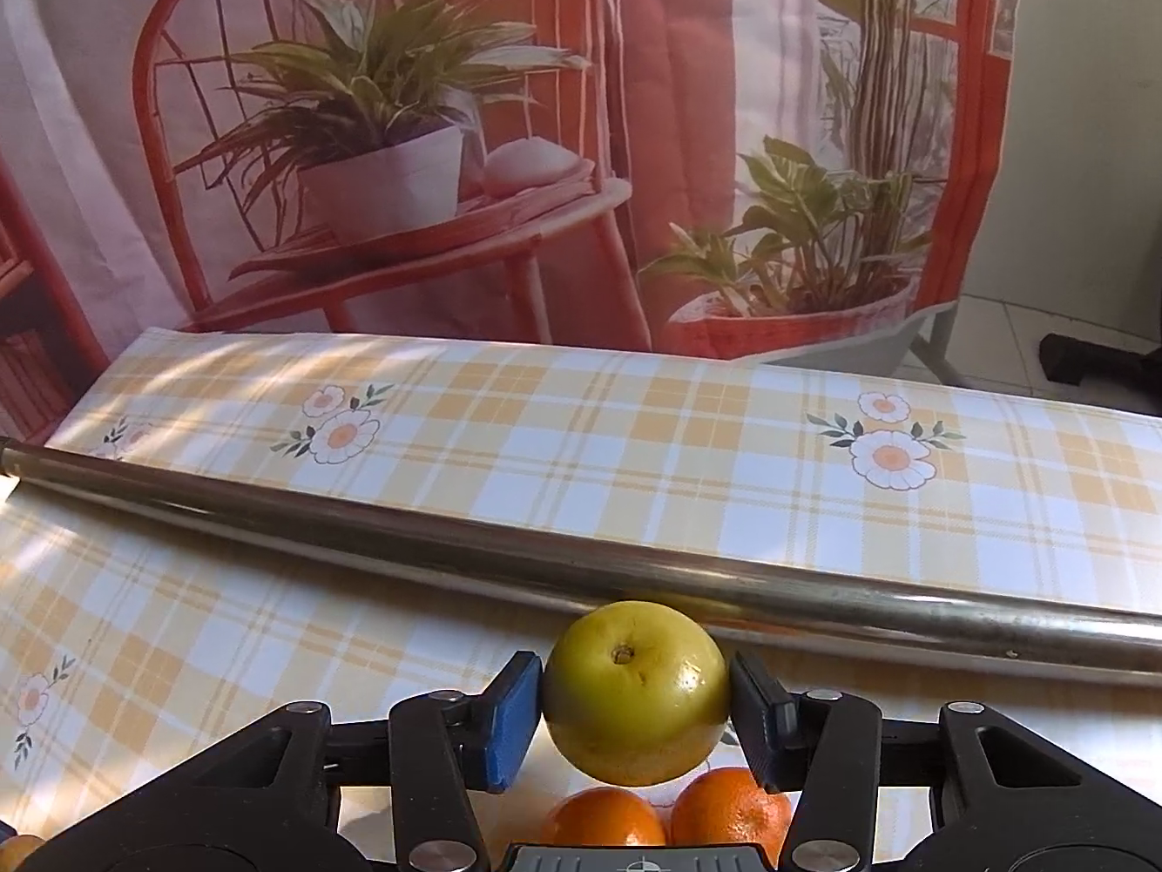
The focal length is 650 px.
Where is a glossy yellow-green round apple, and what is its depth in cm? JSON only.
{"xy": [636, 705], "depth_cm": 12.6}
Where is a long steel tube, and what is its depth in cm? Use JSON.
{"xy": [666, 572], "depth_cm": 21.1}
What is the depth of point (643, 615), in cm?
13.9
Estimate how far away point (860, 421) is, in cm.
29.2
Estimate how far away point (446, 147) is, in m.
0.47
